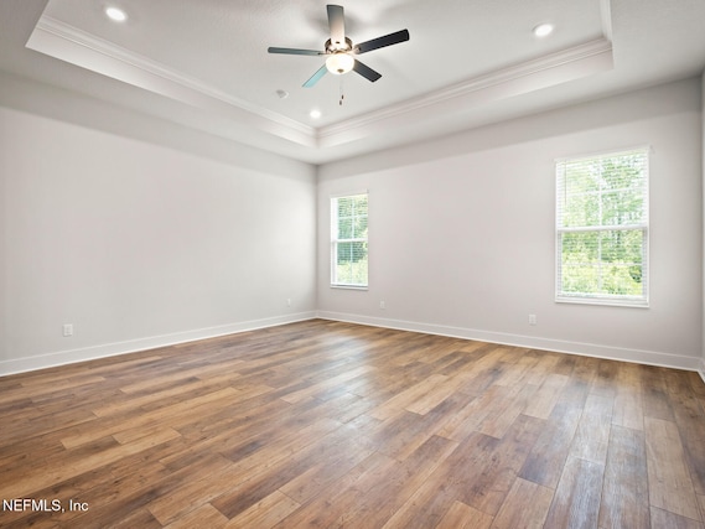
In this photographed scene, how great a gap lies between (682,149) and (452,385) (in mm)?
3334

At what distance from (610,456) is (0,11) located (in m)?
5.03

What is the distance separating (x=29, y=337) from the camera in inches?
137

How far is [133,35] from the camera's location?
3.18m

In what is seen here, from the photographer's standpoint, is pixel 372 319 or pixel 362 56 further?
pixel 372 319

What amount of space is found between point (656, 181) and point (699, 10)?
1.61m

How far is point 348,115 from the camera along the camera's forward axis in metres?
5.10

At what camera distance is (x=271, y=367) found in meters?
3.62

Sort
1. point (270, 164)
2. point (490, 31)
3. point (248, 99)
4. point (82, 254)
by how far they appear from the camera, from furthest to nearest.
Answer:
1. point (270, 164)
2. point (248, 99)
3. point (82, 254)
4. point (490, 31)

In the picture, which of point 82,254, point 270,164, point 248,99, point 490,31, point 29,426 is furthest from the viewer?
point 270,164

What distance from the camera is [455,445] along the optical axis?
2094mm

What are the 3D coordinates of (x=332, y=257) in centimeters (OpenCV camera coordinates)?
(-38, -14, 664)

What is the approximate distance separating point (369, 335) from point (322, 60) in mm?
3564

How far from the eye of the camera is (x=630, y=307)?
3.81m

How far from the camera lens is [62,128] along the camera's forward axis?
3.71 m

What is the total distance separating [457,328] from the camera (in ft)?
16.6

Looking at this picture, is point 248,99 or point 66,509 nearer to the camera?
point 66,509

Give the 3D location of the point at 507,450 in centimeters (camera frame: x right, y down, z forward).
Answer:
(90, 108, 204)

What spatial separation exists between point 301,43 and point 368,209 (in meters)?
3.03

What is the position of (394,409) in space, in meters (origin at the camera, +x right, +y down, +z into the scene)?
(0.31, 1.07, 2.59)

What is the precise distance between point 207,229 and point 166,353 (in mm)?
1784

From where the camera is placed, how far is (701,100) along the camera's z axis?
136 inches

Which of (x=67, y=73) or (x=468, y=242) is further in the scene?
(x=468, y=242)
